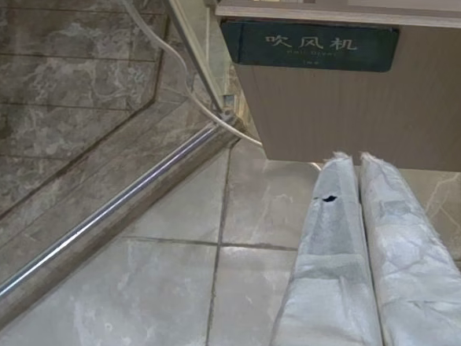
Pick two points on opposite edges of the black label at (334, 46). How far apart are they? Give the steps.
Physical span ≈ 9.5 cm
Opposite edges: (225, 41), (395, 49)
Span in the image = sqrt((395 - 225)^2 + (49 - 41)^2) = 170 px
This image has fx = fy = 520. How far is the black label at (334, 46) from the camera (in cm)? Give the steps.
Depth = focal length * physical span / span in the image = 520 * 9.5 / 170 = 29.1 cm
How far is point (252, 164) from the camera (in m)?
0.721
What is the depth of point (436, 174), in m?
0.712
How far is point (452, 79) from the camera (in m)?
0.316
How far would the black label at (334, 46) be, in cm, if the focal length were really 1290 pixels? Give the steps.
Depth = focal length * physical span / span in the image = 1290 * 9.5 / 170 = 72.1 cm
